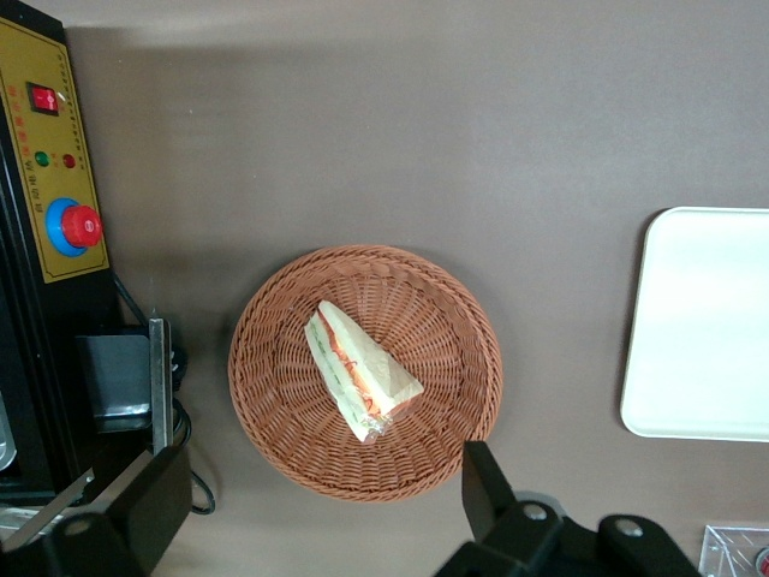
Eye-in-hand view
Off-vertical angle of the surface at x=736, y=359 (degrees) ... 90°
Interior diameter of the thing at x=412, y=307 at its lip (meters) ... 0.27m
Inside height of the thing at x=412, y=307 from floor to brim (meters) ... 0.04m
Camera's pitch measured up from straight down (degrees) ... 12°
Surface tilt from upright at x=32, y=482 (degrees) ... 87°
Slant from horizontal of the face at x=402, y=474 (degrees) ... 55°
